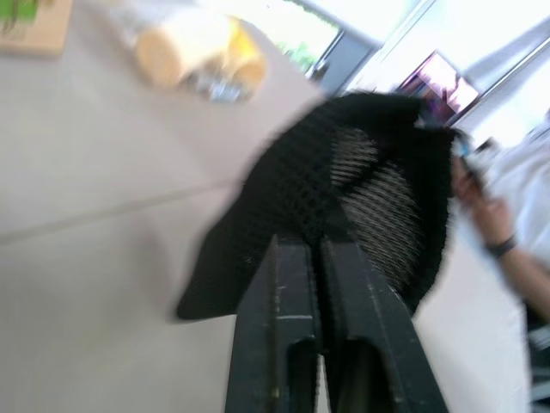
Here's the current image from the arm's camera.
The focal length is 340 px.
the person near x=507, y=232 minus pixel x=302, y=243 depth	717 mm
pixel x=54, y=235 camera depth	191 mm
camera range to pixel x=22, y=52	260 mm
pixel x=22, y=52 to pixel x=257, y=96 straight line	275 mm
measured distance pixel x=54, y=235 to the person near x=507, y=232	910 mm
